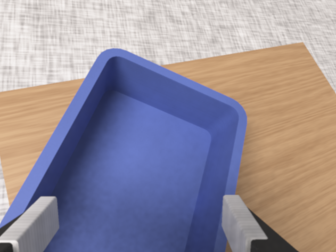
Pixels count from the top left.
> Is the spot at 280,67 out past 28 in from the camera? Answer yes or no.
no
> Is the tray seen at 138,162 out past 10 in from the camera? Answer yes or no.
no
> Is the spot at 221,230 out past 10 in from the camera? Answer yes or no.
no
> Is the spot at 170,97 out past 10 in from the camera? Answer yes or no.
no
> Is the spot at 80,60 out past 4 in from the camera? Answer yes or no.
yes
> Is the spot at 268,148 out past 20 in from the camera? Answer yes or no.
no
